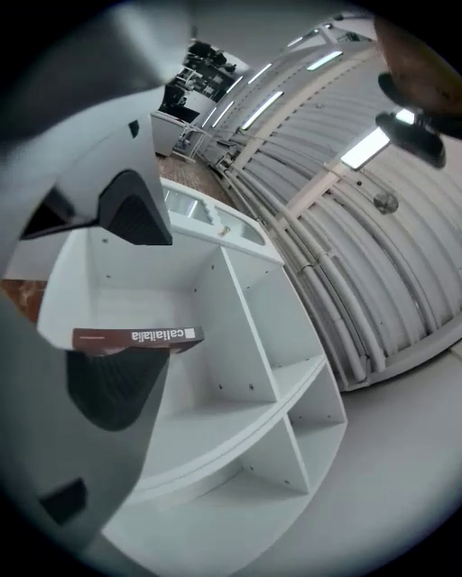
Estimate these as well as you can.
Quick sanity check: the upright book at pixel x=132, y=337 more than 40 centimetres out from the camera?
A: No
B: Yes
A

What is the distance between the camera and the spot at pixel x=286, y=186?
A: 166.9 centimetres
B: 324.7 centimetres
A

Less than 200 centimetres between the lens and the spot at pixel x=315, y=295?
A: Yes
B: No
A

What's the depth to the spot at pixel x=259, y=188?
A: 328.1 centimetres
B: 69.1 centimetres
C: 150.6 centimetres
C

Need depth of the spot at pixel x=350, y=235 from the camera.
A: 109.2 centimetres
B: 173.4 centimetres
A

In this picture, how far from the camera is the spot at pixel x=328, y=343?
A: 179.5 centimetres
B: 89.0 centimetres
B

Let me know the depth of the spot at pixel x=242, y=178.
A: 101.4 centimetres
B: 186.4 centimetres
B

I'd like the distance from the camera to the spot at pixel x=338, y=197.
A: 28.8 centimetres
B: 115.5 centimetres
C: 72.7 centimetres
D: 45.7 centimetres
B

